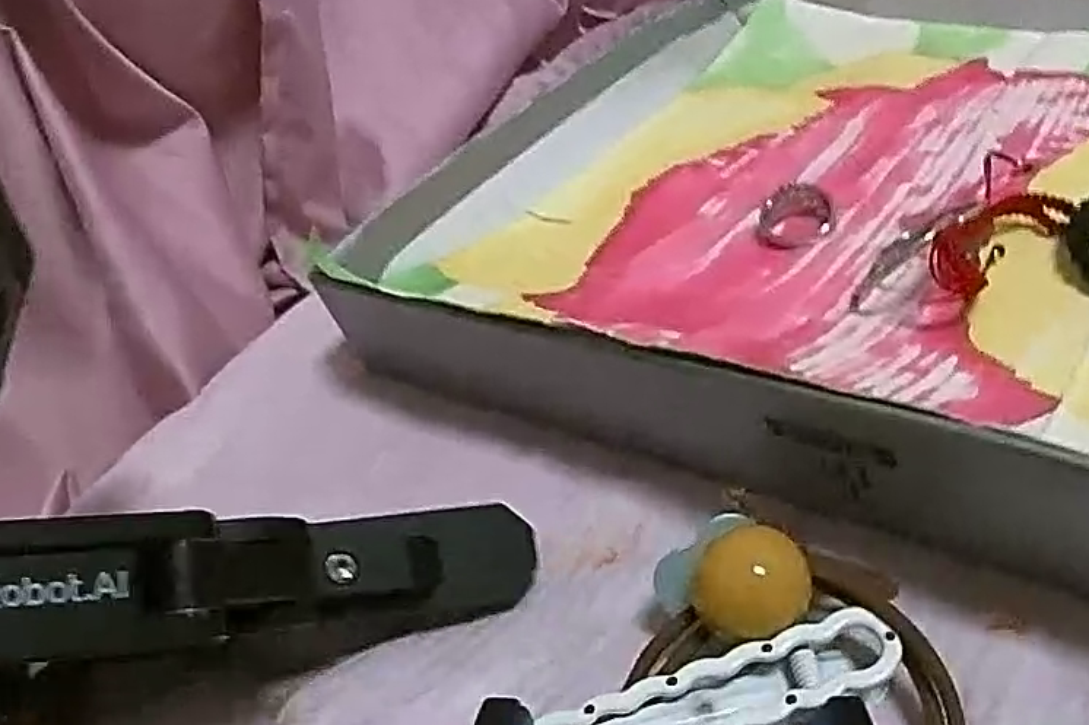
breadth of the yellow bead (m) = 0.018
